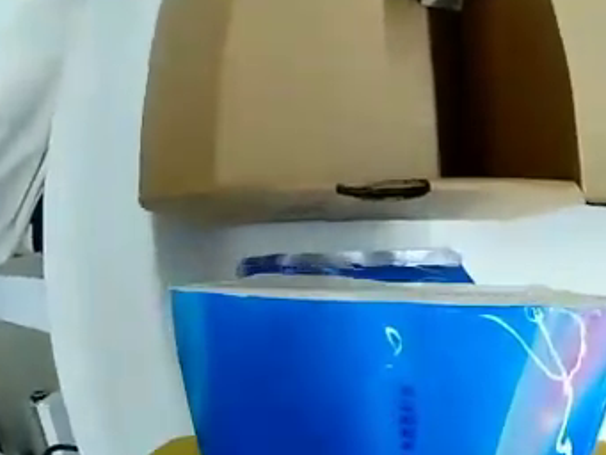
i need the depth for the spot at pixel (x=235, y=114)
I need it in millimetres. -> Maybe 200 millimetres.
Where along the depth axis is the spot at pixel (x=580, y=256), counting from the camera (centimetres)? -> The camera is 19.2 centimetres from the spot at pixel (x=580, y=256).
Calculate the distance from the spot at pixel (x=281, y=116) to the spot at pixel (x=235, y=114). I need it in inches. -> About 1.0 inches.
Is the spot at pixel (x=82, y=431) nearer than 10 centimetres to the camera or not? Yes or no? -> No
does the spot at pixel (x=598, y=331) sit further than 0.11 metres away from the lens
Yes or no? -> No
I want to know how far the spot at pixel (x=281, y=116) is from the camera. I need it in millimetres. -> 199 millimetres.
